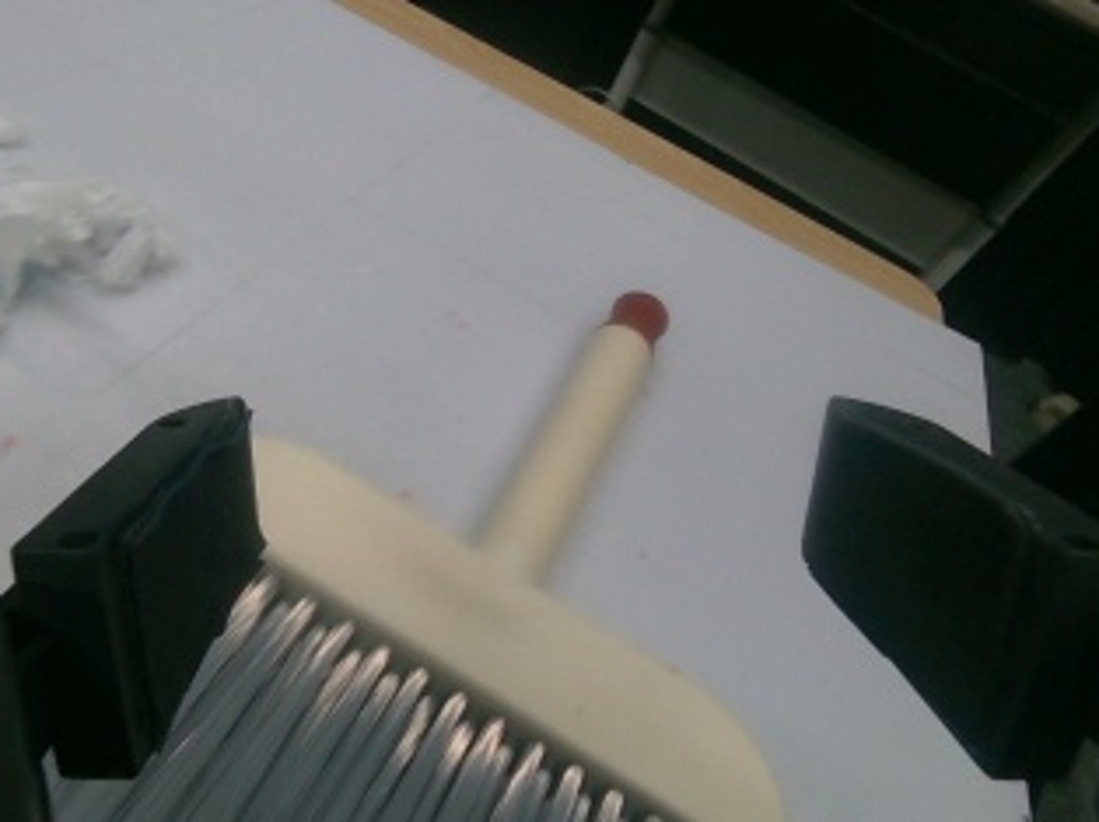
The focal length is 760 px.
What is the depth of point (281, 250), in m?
0.267
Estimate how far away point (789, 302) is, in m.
0.355
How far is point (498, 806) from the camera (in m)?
0.156
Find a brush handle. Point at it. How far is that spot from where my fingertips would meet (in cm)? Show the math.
Where the fingertips would meet: pixel (531, 463), depth ≈ 11.2 cm
Brush handle: pixel (530, 519), depth ≈ 22.3 cm
Ahead = object depth − fingertip depth = 22.3 − 11.2 = 11.1 cm
Right of the fingertips ≈ 0.8 cm
Down from the fingertips ≈ 2.3 cm
Straight-line distance = √(ahead² + right² + down²) = √(11.1² + 0.8² + 2.3²) = 11.4 cm
